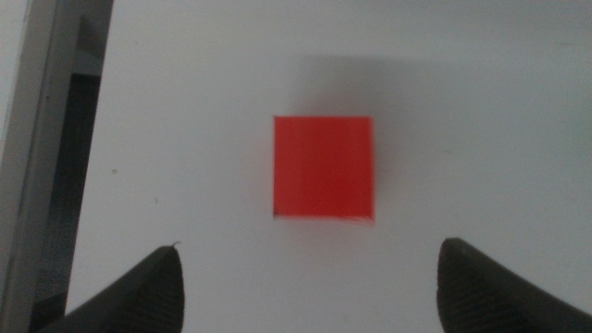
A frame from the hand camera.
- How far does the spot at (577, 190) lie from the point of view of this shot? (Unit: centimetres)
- Close to 25.1 cm.
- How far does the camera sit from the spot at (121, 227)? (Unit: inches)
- The spot at (121, 227) sits about 10.3 in away.
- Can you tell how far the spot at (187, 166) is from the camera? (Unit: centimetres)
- 26.3 cm, roughly.
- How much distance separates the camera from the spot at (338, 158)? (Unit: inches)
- Approximately 8.1 in.
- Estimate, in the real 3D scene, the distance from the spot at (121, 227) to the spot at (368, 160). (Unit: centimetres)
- They're about 16.0 cm apart.
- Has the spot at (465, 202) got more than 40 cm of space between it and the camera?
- No.
